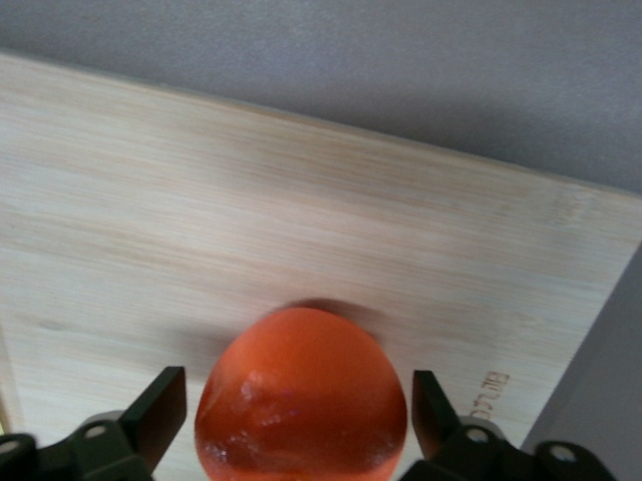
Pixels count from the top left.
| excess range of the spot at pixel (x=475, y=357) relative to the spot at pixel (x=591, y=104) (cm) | 2.8 |
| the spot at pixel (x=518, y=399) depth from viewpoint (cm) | 17.4 |
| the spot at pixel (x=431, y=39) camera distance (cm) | 13.2 |
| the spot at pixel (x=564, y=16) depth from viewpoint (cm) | 12.8 |
